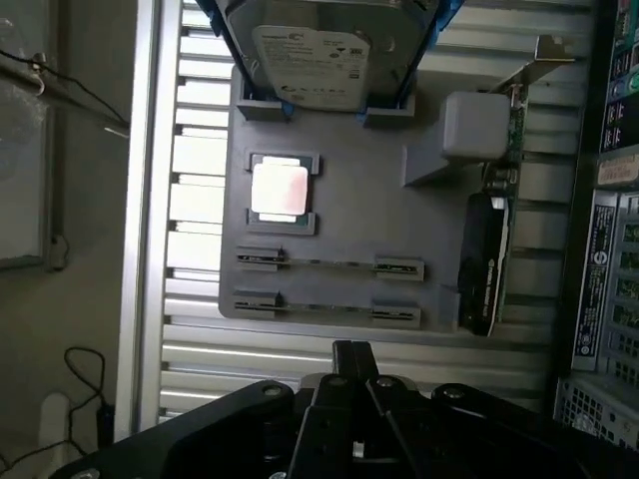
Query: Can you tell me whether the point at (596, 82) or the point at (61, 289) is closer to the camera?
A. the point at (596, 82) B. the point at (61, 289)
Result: A. the point at (596, 82)
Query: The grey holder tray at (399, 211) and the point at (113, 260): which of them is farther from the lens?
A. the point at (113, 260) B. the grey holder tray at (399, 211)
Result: A. the point at (113, 260)
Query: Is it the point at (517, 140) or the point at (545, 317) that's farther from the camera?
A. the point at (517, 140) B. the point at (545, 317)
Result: B. the point at (545, 317)
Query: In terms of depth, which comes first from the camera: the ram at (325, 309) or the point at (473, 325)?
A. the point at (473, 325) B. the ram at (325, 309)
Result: A. the point at (473, 325)
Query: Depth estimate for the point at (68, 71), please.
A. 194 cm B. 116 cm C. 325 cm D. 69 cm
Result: B. 116 cm
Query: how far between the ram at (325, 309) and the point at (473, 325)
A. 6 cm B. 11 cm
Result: B. 11 cm
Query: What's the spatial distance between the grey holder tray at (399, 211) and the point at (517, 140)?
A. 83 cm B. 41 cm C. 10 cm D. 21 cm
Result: C. 10 cm
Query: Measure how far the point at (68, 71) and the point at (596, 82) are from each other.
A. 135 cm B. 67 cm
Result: A. 135 cm
